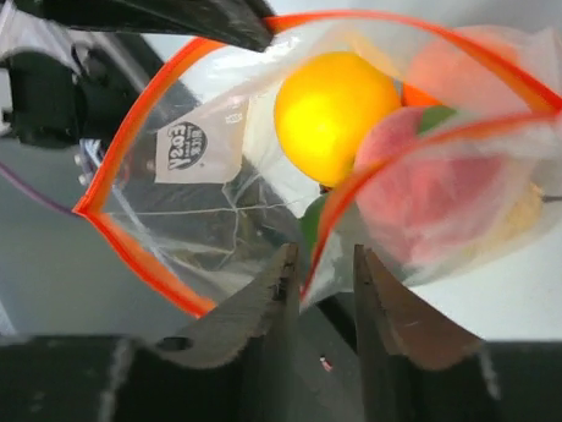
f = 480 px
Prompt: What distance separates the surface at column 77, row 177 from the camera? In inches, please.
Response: approx. 26.3 inches

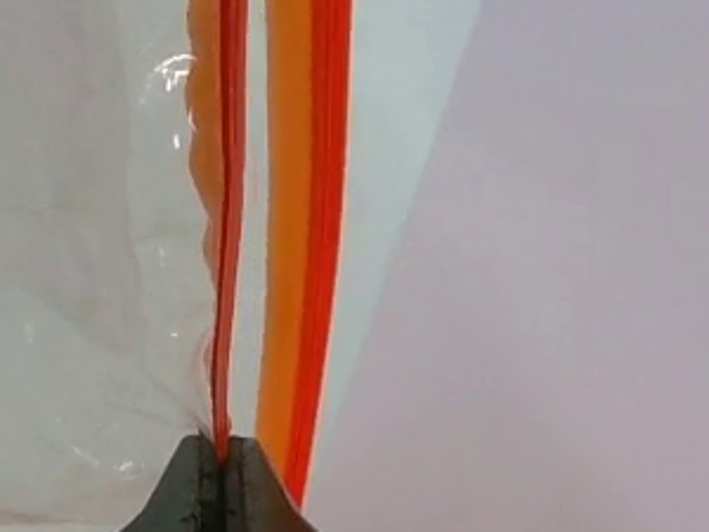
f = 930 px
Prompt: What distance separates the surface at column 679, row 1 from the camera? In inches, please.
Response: approx. 29.8 inches

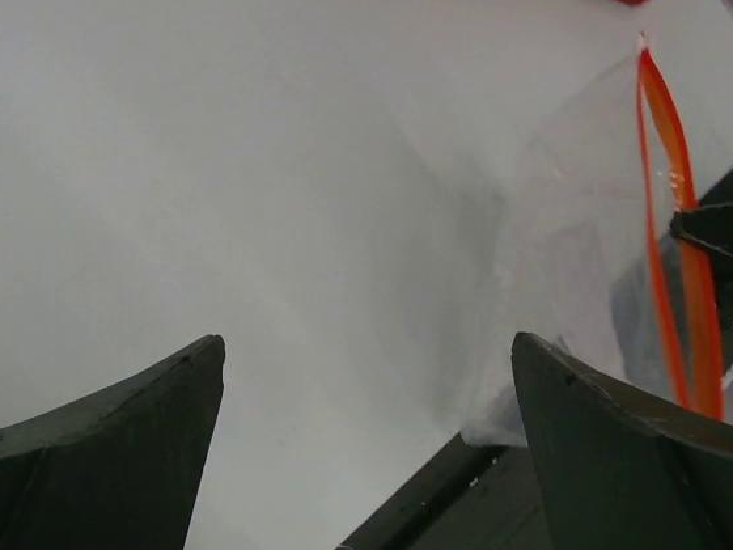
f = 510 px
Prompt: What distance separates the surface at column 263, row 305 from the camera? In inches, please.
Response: approx. 16.6 inches

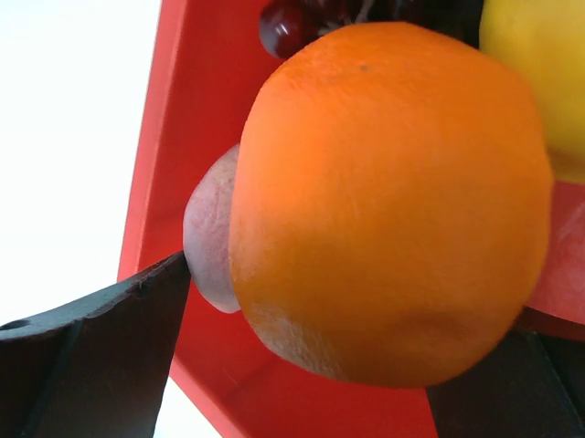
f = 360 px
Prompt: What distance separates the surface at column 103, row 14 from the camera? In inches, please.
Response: approx. 9.9 inches

